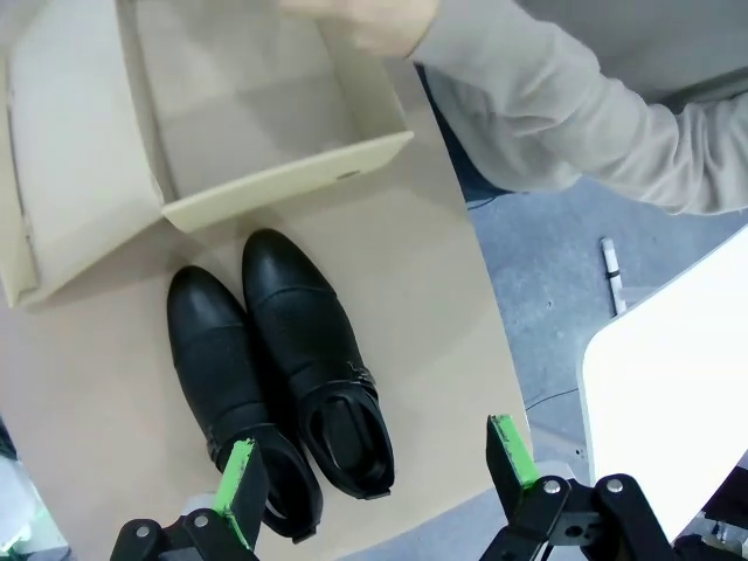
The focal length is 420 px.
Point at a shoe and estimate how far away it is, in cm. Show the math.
Pixel: (297, 312)
Edges: (266, 230), (370, 498)
Span in the image = √((370 − 266)² + (498 − 230)²) = 287 px
Physical span ≈ 26.4 cm
Distance = focal length × physical span ÷ span in the image = 420 × 26.4 ÷ 287 = 38.6 cm
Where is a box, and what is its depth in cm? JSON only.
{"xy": [195, 113], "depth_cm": 39.8}
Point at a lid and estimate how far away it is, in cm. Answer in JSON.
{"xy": [89, 193], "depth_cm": 36.8}
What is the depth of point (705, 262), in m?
0.628
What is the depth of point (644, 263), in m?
1.713
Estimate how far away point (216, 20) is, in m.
0.401
